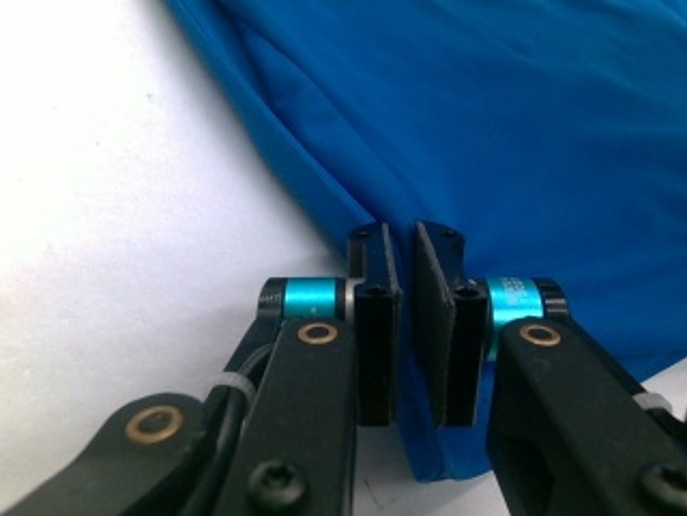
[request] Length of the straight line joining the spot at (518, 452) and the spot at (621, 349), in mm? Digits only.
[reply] 100
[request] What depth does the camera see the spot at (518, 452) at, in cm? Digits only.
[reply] 7.1
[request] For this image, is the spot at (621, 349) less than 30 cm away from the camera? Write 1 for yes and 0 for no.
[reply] 1
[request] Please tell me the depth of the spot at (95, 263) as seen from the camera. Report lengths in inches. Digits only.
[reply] 4.0
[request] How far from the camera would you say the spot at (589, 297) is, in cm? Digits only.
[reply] 15.0
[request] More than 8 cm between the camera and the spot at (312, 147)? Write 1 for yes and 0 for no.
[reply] 1
